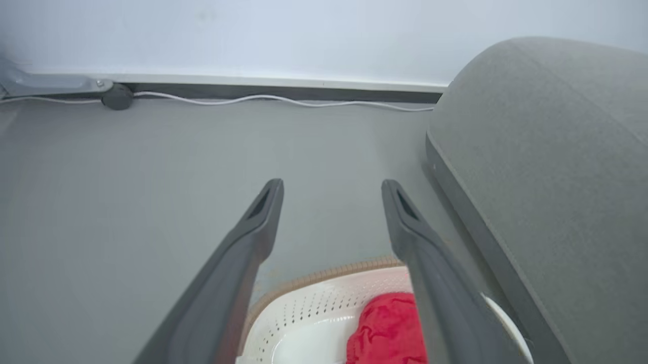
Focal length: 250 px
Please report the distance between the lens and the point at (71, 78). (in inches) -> Approximately 19.1 inches
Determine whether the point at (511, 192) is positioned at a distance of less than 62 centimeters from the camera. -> Yes
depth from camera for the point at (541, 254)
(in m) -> Approximately 0.310 meters
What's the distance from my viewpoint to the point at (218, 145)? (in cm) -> Approximately 52.9 centimeters
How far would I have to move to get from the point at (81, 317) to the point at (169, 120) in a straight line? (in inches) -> Approximately 15.7 inches
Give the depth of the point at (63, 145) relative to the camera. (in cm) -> Approximately 45.8 centimeters
